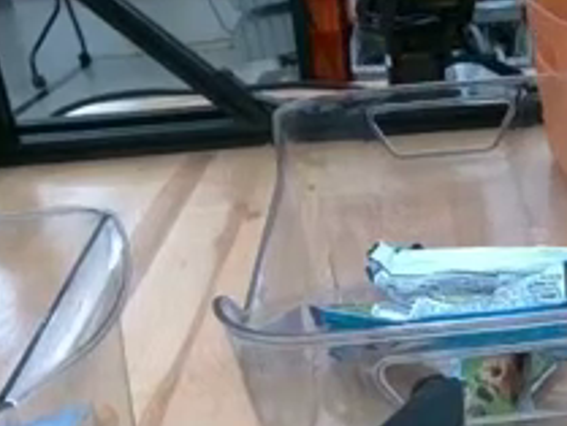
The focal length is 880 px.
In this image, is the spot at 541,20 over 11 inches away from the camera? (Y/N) Y.
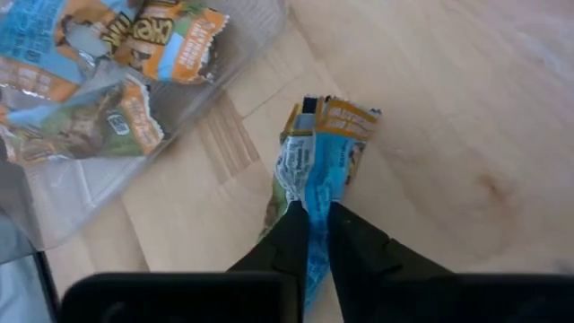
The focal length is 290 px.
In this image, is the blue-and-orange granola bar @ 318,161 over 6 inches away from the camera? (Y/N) N.
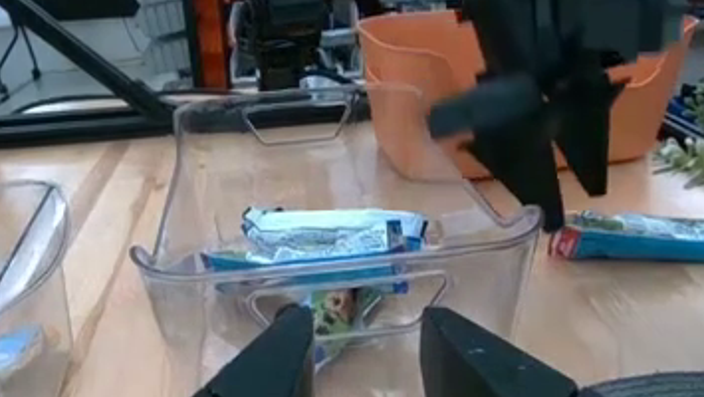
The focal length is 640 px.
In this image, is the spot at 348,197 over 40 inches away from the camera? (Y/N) N.
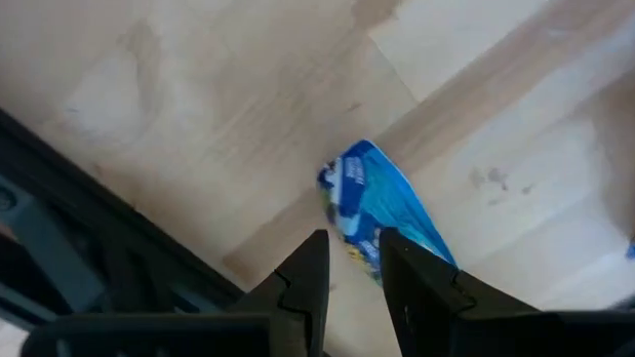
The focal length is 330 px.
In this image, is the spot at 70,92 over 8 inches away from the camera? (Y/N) N.
